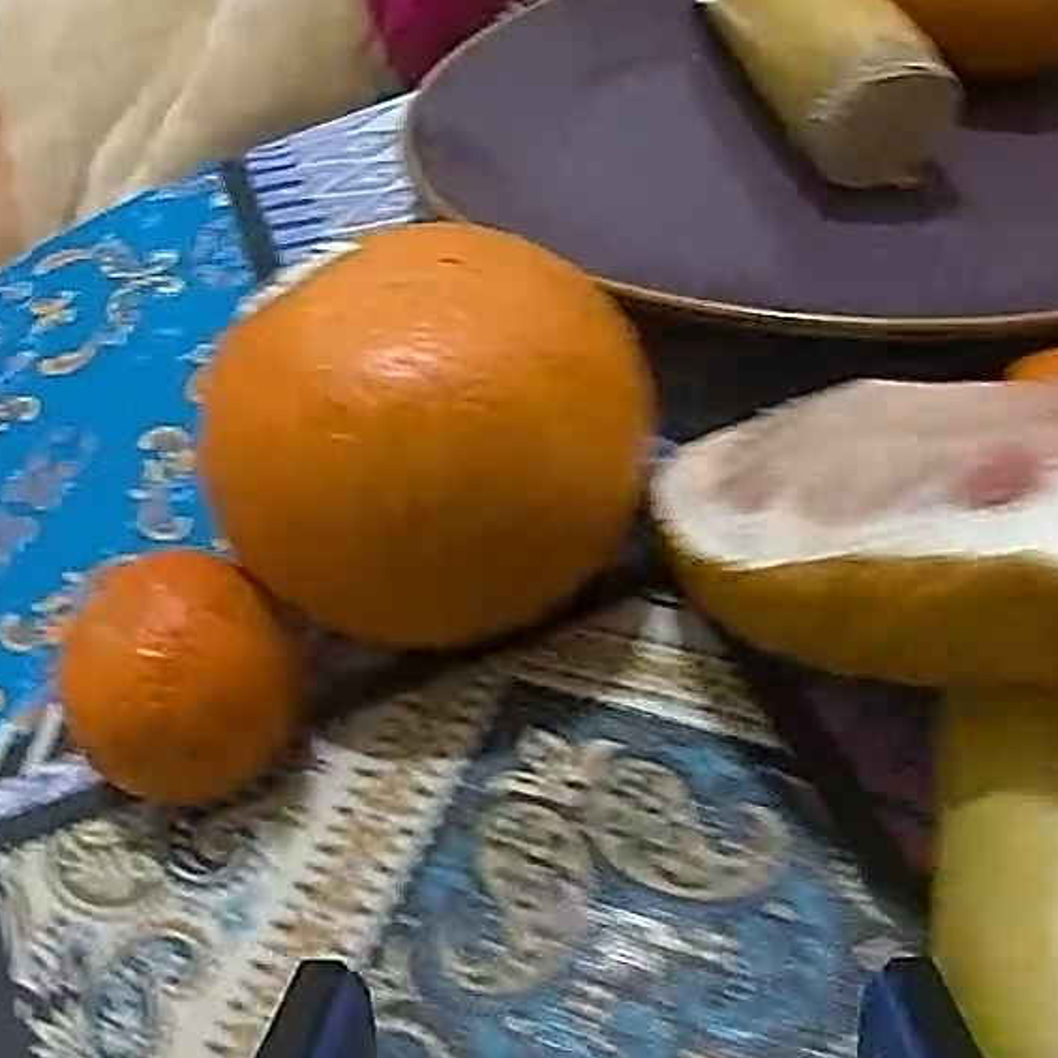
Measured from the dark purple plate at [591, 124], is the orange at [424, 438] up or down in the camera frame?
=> down
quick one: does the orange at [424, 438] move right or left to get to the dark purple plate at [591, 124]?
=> right
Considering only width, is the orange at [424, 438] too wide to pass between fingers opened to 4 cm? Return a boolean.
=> true
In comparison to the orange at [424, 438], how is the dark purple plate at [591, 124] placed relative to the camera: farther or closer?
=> farther
